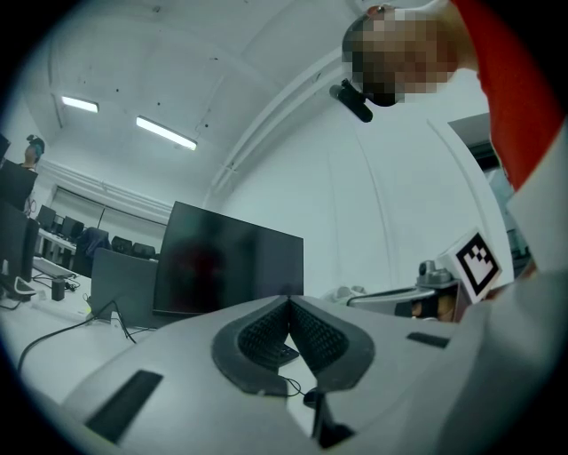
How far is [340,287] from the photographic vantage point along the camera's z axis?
21.49 inches

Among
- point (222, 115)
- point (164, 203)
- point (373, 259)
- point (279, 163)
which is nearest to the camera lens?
point (373, 259)

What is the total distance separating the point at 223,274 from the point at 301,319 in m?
0.43

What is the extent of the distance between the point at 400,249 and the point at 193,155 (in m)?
3.88

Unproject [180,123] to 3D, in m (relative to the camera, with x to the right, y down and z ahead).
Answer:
(-2.114, -2.090, 1.887)

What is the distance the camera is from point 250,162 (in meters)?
2.67

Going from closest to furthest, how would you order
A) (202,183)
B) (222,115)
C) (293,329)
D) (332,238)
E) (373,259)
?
(293,329) < (373,259) < (332,238) < (222,115) < (202,183)

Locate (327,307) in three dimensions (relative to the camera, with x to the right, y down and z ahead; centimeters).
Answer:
(3.0, 5.8, 8.5)

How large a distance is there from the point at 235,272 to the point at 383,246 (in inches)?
28.31

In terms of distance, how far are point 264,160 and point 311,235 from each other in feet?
5.60

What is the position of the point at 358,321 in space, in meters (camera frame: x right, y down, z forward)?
(0.040, 0.051, 0.059)

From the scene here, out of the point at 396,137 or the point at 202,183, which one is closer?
the point at 396,137

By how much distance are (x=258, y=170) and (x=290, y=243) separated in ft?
6.20

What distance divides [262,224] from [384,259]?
1266 millimetres

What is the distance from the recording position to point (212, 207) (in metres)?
3.29

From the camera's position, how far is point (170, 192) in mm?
2643

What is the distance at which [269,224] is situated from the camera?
1.45 m

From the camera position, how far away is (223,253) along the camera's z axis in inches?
17.75

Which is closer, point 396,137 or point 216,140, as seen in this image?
point 396,137

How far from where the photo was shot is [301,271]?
674 millimetres

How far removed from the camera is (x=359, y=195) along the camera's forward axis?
78.2cm

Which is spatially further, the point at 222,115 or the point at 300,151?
the point at 222,115

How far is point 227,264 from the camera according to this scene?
452mm
